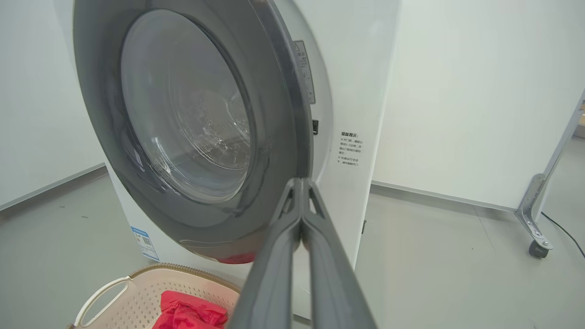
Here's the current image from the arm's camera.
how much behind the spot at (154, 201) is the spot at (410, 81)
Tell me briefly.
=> By about 30.5 centimetres.
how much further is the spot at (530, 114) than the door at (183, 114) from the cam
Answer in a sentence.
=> The spot at (530, 114) is 23.8 centimetres farther back.
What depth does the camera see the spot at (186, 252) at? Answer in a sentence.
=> The camera is 52.4 centimetres from the spot at (186, 252).
